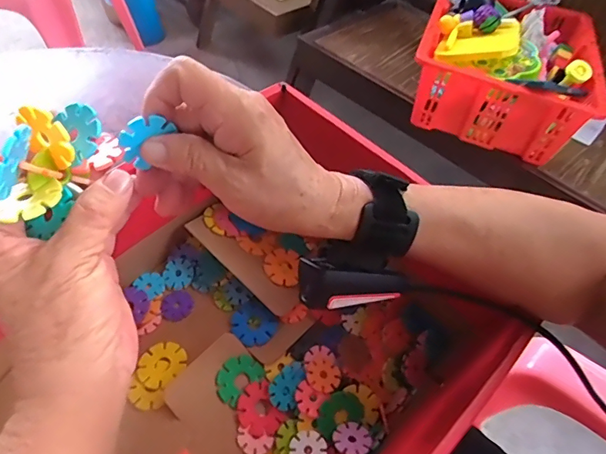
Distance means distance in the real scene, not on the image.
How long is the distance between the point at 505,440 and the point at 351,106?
0.773 metres

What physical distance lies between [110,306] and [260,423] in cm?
23.6

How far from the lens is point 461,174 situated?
1.003 m

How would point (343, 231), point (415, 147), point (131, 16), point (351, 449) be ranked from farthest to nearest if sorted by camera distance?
point (131, 16) → point (415, 147) → point (351, 449) → point (343, 231)

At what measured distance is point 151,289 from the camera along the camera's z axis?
458 millimetres

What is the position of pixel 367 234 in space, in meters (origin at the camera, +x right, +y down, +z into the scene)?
(0.037, 0.004, 0.267)

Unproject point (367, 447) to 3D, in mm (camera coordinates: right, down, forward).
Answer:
(53, 182, 385)

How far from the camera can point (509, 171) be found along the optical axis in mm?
913

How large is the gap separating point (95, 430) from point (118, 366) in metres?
0.028

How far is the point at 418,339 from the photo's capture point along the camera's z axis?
18.06 inches

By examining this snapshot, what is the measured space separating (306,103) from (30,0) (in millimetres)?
1058

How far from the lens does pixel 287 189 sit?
0.787 feet

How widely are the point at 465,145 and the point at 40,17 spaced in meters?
1.059

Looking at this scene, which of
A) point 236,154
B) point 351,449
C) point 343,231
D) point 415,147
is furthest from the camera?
point 415,147

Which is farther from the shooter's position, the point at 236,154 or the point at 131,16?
the point at 131,16

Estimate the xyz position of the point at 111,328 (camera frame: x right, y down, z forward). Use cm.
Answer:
(-8.7, 4.6, 20.8)

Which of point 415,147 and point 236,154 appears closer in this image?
point 236,154

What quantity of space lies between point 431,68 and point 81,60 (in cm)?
59.9

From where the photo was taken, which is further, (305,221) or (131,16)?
(131,16)

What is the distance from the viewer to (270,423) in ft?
1.308

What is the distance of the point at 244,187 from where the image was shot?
0.771 feet

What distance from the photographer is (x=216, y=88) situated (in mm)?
224

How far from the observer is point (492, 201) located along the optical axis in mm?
290
